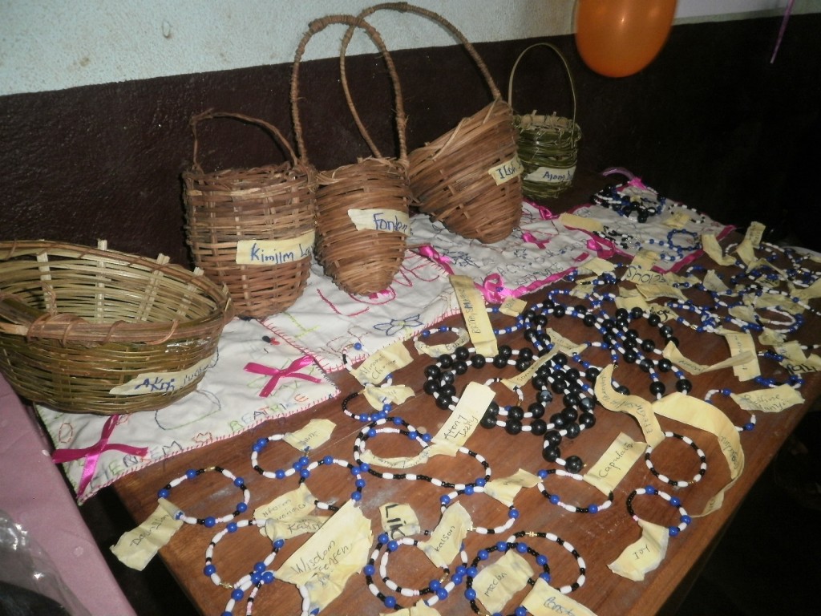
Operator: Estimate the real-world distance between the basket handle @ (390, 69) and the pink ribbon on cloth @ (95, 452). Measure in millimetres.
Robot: ~526mm
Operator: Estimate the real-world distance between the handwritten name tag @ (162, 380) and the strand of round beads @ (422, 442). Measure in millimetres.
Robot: ~245mm
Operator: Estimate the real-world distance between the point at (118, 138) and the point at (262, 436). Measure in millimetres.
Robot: ~358mm
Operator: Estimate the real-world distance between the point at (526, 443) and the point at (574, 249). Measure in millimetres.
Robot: ~402mm
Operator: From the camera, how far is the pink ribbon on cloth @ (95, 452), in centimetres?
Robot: Maybe 60.2cm.
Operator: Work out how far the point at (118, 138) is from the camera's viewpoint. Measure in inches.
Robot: I'd estimate 28.4in.
